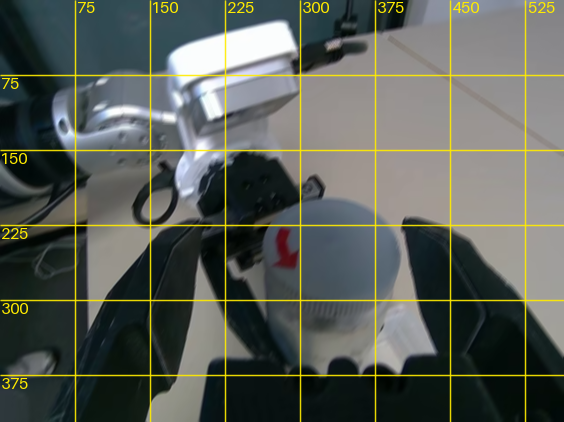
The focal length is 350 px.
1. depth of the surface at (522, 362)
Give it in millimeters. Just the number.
69
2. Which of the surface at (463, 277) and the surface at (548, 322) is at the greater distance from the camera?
surface at (548, 322)
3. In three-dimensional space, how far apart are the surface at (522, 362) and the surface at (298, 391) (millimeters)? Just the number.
47
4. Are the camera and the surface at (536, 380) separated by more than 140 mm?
no
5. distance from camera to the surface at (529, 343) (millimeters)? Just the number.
68
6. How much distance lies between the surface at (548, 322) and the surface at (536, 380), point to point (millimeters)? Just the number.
261
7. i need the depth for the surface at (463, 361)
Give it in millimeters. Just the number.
61
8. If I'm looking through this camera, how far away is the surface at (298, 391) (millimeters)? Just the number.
59
